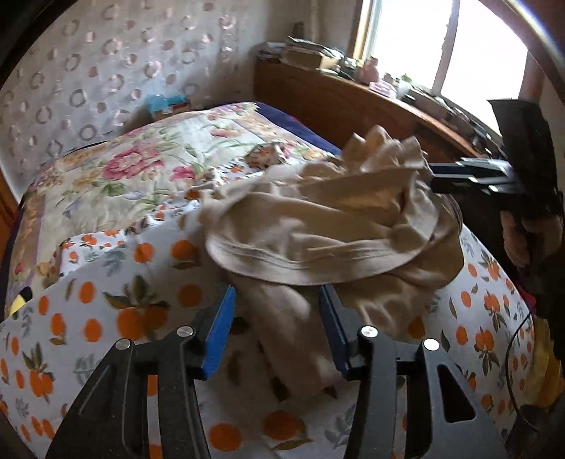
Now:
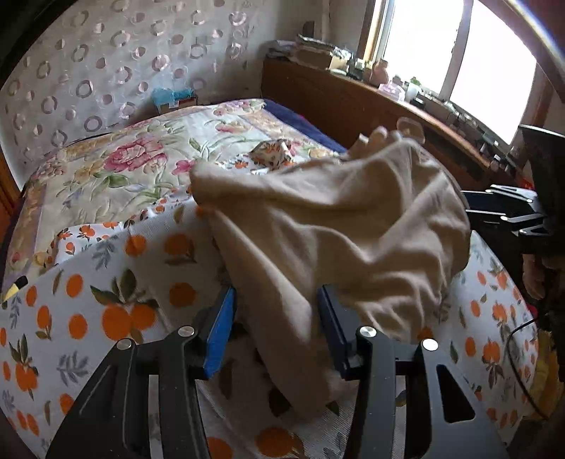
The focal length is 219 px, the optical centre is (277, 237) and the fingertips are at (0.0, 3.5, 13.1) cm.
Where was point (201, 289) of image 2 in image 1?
[206, 290]
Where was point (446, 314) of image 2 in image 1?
[436, 305]
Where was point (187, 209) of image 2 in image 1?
[190, 216]
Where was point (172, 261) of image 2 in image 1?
[179, 266]
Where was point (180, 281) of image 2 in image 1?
[188, 283]
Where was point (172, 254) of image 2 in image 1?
[179, 259]
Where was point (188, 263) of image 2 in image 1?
[194, 267]
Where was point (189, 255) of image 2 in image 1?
[194, 259]
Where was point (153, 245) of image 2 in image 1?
[160, 251]
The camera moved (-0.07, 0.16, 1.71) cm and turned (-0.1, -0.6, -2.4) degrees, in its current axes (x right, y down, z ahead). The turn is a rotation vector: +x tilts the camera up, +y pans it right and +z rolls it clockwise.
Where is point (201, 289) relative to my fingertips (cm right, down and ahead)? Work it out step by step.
In image 1: (206, 290)
Lens distortion: small
Without the rotation = (206, 290) rotated by (0.1, 0.6, 2.4) degrees = (206, 286)
Parallax in x = 206 - 201 = 5 px, too small to triangulate
Depth by eye ≈ 13.7 cm
Right of the camera ≈ -5.1 cm
Down from the camera ≈ 3.4 cm
Offset = (right, down, depth) - fingertips = (-5.1, 3.4, 13.7) - (0.0, 3.5, 13.1) = (-5.1, -0.1, 0.6) cm
If I closed now, would that point be between the fingertips? no
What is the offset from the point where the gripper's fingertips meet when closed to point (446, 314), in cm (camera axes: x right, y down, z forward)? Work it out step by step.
In image 1: (436, 305)
Lens distortion: too large to triangulate
Depth by eye ≈ 14.5 cm
Right of the camera ≈ 15.4 cm
Down from the camera ≈ 7.0 cm
Offset = (right, down, depth) - fingertips = (15.4, 7.0, 14.5) - (0.0, 3.5, 13.1) = (15.4, 3.5, 1.4) cm
If I closed now, would that point be between the fingertips? no
